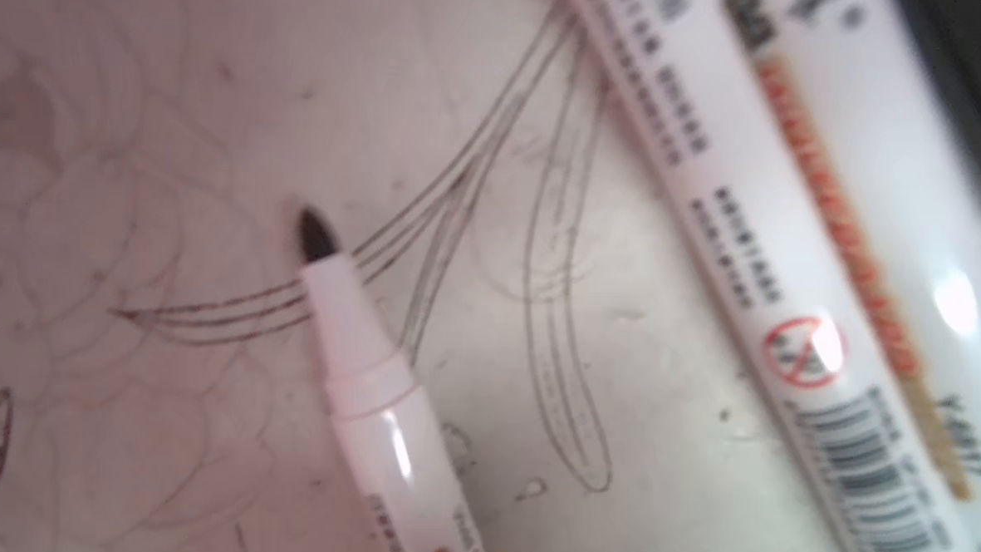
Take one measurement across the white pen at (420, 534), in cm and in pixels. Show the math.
Real size ≈ 1.2 cm
Opposite edges: (386, 548), (470, 515)
Apparent size = sqrt((470 - 386)^2 + (548 - 515)^2) = 90 px
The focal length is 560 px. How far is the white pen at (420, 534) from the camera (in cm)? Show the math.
Depth = focal length * real size / apparent size = 560 * 1.2 / 90 = 7.5 cm
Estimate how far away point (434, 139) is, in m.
0.075
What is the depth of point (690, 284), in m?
0.078
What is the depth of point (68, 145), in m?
0.079
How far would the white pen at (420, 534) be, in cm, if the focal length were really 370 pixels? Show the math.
Depth = focal length * real size / apparent size = 370 * 1.2 / 90 = 4.9 cm
